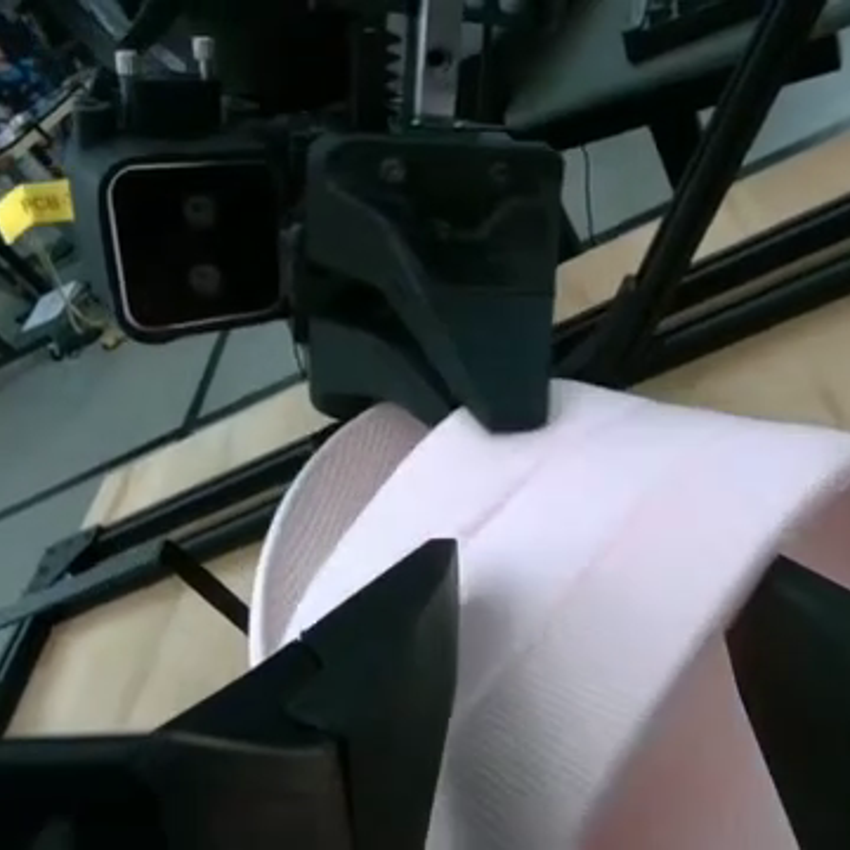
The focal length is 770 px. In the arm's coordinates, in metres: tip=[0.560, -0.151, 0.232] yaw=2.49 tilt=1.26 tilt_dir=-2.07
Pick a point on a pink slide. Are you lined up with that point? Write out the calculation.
Pink slide: pixel (624, 515)
Where the gripper would land if lowered vertically: (582, 565)
Offset right in the image ~ 0.008 m
Offset up in the image ~ 0.002 m
Image right, in the arm's axes = (cos(yaw), sin(yaw)) = (cos(2.49), sin(2.49)) = (-0.795, 0.606)
Image up, in the arm's axes = (-sin(yaw), cos(yaw)) = (-0.606, -0.795)
Move = offset right * image right + offset up * image up = 0.008 * (-0.795, 0.606) + 0.002 * (-0.606, -0.795) = (-0.008, 0.003) m
Goal = tip + move = (0.560, -0.151) + (-0.008, 0.003) = (0.552, -0.148) m
Length of the move = sqrt((-0.008)**2 + 0.003**2) = 0.009 m
Lined up (within 0.02 m)? 0.009 < 0.02, so yes
